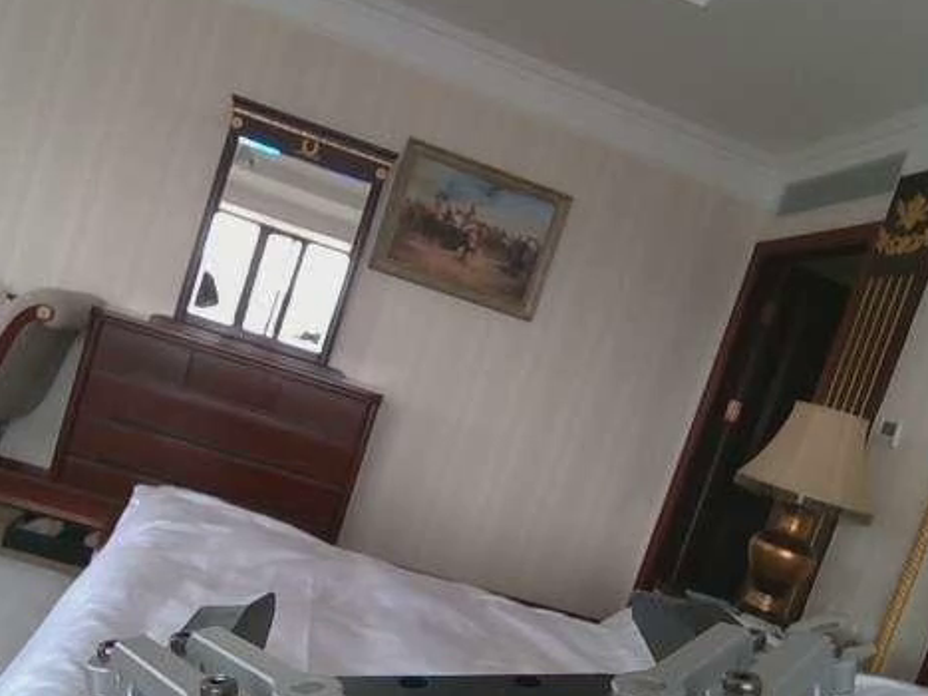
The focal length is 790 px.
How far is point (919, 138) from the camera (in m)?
2.880
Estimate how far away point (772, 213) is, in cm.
372.3
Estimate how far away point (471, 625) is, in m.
1.475
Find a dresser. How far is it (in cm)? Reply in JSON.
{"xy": [221, 418], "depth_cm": 307.2}
